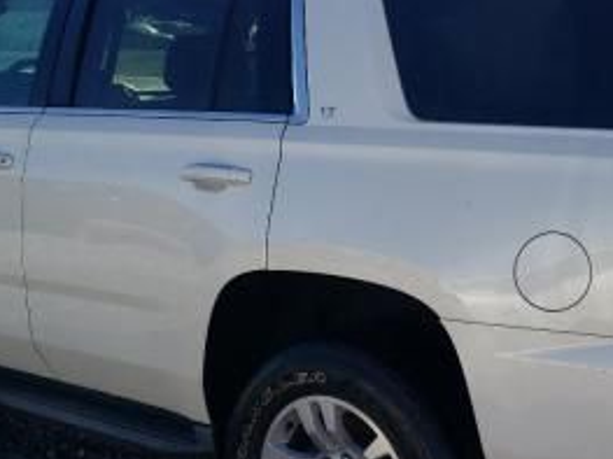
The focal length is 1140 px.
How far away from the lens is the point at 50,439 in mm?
4653

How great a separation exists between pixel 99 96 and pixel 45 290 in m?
0.67

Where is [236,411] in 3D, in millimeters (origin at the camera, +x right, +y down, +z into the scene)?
(-206, 538, 3358)

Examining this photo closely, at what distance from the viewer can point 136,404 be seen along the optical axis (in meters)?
3.75

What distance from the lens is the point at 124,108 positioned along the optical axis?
3707 mm

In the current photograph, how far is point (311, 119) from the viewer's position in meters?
3.18

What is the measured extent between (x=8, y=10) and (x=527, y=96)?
2215 mm

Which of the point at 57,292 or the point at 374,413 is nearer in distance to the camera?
the point at 374,413

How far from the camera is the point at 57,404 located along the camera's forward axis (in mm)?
3885

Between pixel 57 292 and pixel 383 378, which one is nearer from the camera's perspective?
pixel 383 378

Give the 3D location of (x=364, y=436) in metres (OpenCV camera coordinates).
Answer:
(0.17, 0.59, 3.23)

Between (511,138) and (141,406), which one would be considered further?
(141,406)

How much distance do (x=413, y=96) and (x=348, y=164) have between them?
249 millimetres

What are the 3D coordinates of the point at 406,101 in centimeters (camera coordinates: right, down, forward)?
(27, -34, 303)

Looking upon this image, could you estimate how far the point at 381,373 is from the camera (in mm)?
3022

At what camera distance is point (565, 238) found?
2662 mm

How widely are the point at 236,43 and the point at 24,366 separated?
1.46 m

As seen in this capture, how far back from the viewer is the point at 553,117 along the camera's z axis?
2782 millimetres

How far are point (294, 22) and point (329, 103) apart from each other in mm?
315

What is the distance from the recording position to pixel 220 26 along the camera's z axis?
139 inches

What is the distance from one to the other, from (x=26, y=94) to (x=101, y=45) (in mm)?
360
